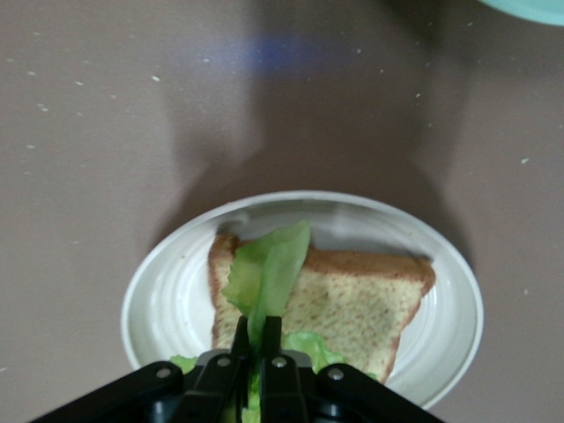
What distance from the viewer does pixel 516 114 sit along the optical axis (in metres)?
0.153

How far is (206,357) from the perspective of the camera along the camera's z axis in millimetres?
125

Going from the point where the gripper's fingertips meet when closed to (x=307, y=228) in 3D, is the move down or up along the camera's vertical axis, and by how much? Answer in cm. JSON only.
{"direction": "up", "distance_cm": 5.2}

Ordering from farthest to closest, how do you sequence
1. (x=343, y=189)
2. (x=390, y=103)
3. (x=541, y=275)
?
1. (x=541, y=275)
2. (x=343, y=189)
3. (x=390, y=103)

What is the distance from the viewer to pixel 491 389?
251mm

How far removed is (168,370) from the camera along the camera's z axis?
0.111m

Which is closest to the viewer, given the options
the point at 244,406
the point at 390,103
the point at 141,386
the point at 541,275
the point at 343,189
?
the point at 141,386

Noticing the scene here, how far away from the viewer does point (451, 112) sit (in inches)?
6.04

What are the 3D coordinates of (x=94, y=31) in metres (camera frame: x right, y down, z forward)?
(-0.079, -0.076, 0.141)

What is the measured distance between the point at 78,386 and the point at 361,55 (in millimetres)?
299

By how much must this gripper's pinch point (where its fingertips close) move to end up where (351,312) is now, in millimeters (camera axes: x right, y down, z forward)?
(47, -6, 22)

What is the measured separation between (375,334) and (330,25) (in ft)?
0.518

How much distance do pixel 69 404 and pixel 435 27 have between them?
18.2 cm

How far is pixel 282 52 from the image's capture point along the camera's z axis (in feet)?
0.471

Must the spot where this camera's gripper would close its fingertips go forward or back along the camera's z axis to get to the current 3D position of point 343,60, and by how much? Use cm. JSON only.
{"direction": "back", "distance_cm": 2.0}

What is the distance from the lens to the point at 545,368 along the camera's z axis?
0.238m

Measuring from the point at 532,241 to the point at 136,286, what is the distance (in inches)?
8.41

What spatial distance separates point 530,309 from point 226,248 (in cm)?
19.3

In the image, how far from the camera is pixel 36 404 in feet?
0.891

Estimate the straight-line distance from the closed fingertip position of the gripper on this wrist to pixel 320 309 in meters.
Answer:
0.036

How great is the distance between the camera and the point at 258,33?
0.461 ft

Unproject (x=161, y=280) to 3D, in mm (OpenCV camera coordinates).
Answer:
(-65, 36, 181)

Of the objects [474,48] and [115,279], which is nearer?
[474,48]

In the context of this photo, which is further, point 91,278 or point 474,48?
point 91,278

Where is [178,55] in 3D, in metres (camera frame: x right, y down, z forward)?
(-0.045, -0.067, 0.145)

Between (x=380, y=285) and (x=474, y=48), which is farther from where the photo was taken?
(x=380, y=285)

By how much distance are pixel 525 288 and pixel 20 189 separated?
29.1 centimetres
